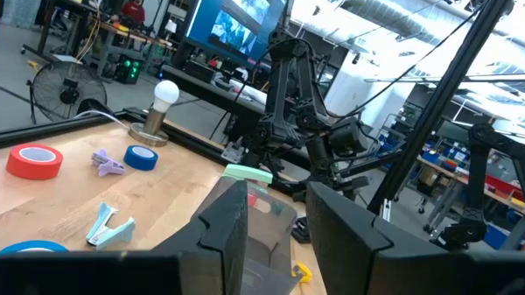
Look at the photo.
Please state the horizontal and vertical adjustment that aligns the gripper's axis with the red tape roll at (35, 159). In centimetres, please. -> Left: 30.7 cm, down: 10.3 cm
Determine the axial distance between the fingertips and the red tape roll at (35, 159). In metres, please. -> 0.259 m
